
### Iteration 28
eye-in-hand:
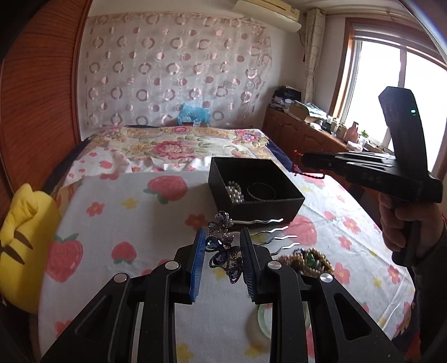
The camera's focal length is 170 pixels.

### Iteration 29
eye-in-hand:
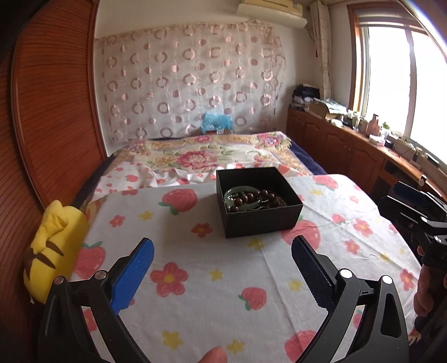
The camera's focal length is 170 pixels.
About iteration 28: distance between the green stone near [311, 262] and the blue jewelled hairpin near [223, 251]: 6.5 inches
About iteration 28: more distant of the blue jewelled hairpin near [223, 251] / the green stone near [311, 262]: The green stone
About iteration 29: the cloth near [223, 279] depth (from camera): 8.4 inches
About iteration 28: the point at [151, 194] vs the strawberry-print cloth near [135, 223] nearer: The strawberry-print cloth near [135, 223]
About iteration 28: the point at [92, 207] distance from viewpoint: 9.0 inches
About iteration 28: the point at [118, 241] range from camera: 7.7 inches
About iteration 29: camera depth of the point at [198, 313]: 6.8 inches
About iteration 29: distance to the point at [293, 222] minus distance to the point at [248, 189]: -2.6 inches
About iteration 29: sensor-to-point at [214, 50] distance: 58.8 inches
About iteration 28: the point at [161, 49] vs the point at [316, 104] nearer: The point at [161, 49]
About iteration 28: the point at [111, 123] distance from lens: 64.3 inches
